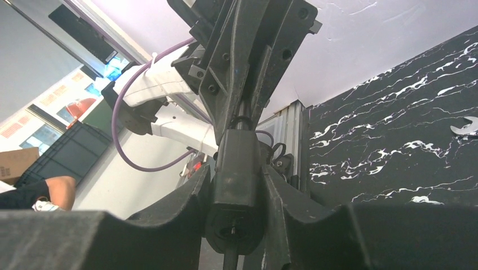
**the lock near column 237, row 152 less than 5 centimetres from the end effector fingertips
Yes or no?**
Yes.

